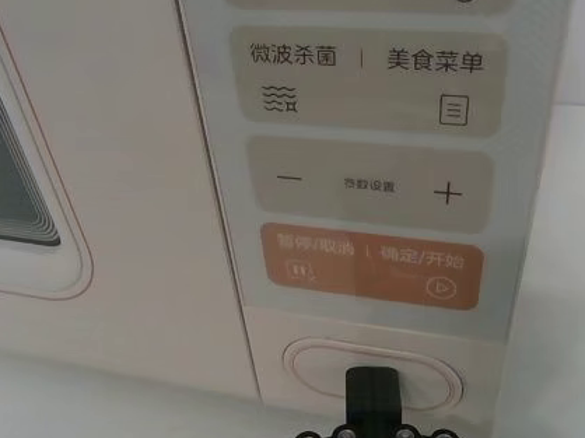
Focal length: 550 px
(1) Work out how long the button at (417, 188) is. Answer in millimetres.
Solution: 58 millimetres.
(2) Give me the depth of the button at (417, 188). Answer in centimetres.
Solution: 13.0 centimetres.
